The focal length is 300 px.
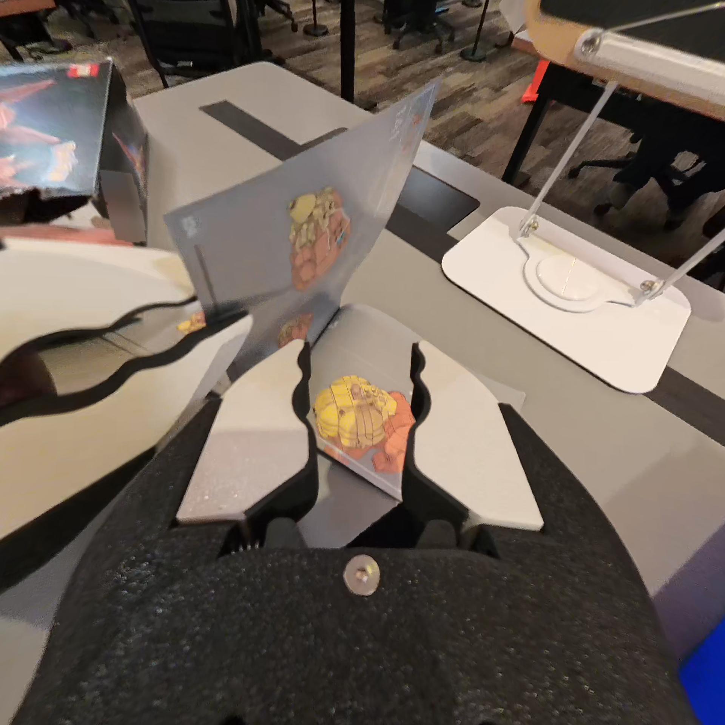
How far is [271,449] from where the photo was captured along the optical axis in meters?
0.076

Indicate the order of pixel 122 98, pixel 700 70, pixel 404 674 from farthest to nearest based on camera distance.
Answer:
pixel 122 98, pixel 700 70, pixel 404 674

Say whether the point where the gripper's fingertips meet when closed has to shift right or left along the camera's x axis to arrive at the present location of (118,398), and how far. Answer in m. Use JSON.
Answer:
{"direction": "left", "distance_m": 0.073}

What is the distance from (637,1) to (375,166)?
0.253 metres

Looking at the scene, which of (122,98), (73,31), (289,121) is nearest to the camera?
(122,98)

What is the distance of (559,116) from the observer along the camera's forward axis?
2.347m

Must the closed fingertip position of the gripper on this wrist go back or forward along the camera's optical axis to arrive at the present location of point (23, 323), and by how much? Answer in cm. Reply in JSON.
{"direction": "back", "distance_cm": 6.9}

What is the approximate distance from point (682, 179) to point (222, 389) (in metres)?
2.506

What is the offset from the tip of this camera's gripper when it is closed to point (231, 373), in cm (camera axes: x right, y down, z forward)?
(-6.7, 1.4, 1.1)

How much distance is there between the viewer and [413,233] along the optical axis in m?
0.357

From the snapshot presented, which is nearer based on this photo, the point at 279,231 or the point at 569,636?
the point at 569,636

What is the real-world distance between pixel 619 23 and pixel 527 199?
18.4 cm

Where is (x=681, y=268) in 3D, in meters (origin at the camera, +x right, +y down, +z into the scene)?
(0.296, -0.087, 0.282)

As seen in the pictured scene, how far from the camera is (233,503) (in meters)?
0.064

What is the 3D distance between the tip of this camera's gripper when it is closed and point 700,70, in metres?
0.298

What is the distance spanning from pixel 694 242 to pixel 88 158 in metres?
2.478

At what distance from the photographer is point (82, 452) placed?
0.088m

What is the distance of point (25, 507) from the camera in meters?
0.082

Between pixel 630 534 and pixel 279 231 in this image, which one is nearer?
pixel 279 231

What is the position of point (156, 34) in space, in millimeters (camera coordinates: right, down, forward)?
(-1016, -1619, 1500)

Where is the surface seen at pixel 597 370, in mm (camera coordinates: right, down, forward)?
(212, 7, 273)

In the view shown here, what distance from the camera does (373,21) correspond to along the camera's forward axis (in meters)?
3.205

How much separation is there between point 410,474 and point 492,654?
0.034 metres

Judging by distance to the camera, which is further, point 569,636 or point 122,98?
point 122,98

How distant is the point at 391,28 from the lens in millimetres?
3098

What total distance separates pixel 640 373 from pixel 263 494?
1.122 ft

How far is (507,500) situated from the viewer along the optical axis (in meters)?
0.066
